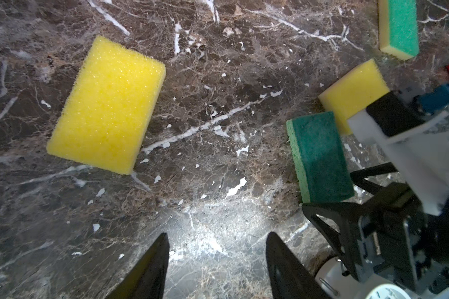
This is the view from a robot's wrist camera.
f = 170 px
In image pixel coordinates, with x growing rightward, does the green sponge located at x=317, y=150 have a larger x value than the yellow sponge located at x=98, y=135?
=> Yes.
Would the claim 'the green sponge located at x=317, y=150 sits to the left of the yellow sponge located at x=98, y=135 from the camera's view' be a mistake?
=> Yes.
